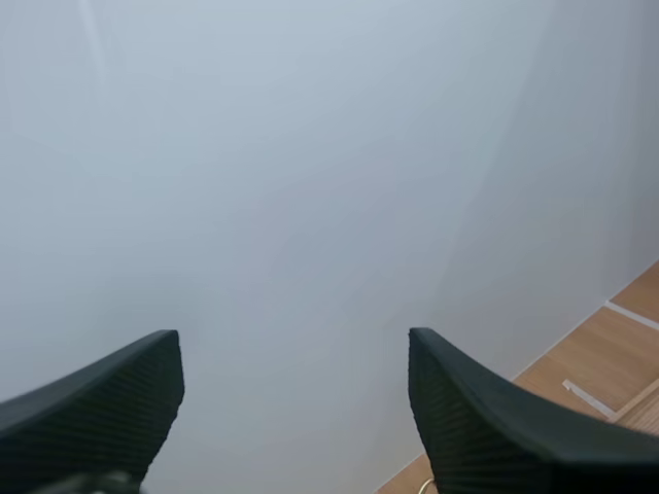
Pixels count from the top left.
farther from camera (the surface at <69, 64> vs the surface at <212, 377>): the surface at <212, 377>
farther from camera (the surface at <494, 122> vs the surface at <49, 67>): the surface at <494, 122>
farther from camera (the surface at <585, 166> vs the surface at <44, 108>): the surface at <585, 166>
